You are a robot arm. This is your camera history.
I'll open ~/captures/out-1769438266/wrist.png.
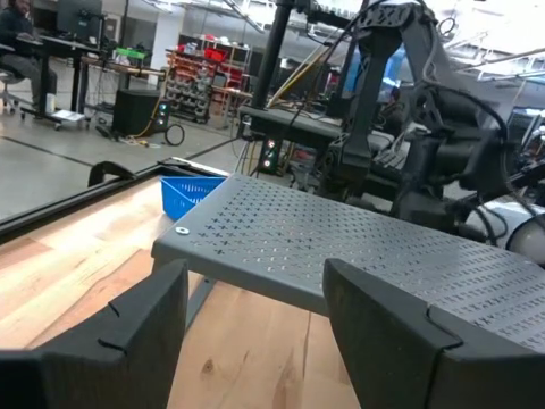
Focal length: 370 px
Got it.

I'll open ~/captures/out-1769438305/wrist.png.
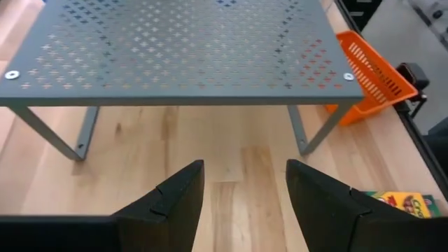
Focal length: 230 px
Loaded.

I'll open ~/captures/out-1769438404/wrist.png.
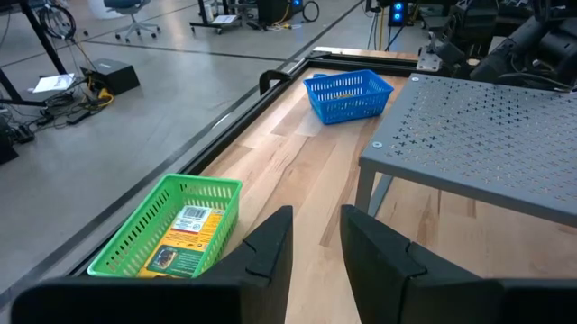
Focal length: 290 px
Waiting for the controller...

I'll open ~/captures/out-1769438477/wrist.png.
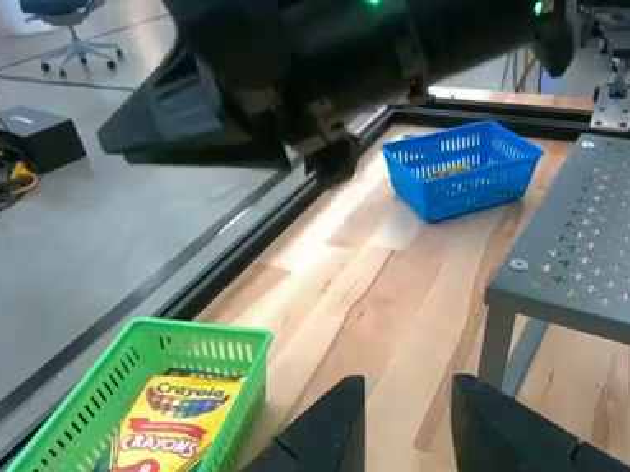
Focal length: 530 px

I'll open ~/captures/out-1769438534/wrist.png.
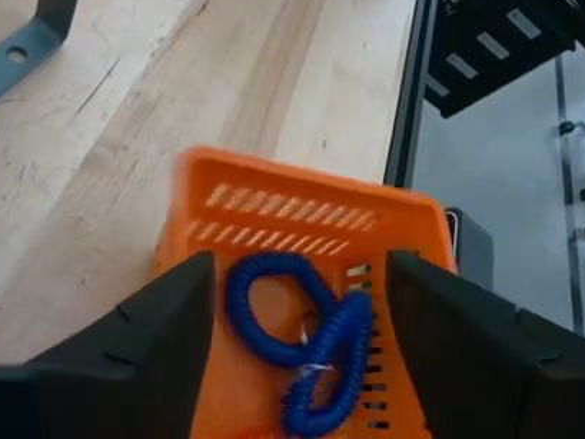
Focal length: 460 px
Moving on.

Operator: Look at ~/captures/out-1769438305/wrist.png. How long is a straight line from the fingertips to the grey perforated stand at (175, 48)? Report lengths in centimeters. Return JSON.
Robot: {"value_cm": 15.8}
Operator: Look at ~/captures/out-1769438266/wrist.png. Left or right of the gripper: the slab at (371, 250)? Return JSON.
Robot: {"value": "right"}
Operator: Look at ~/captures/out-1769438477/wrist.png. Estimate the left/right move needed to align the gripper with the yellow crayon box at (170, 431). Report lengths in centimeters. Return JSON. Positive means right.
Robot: {"right_cm": -13.3}
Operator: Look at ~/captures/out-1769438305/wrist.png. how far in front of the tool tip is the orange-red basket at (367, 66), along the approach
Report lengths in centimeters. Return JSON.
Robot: {"value_cm": 28.6}
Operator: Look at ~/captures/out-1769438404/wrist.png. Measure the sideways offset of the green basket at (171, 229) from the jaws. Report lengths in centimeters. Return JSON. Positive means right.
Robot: {"right_cm": -16.0}
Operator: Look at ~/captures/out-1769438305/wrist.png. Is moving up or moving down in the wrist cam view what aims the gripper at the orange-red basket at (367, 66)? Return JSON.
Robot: {"value": "up"}
